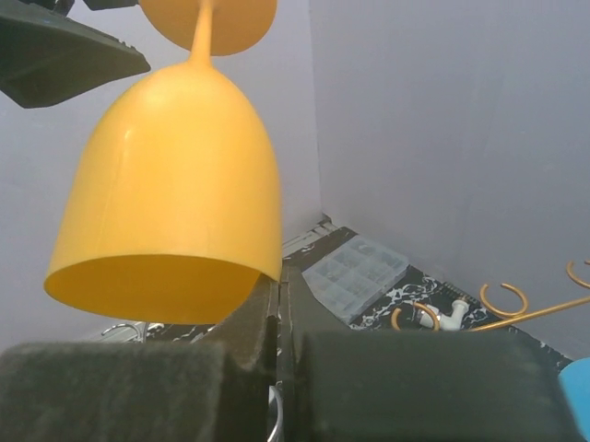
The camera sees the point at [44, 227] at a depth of 66.7 centimetres.
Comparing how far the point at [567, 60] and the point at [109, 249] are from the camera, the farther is the point at [567, 60].
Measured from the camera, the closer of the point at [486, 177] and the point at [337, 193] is the point at [486, 177].
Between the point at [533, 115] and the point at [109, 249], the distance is 60.0 centimetres.
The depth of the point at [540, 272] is 62.3 centimetres.
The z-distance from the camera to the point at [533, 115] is 54.9 centimetres.
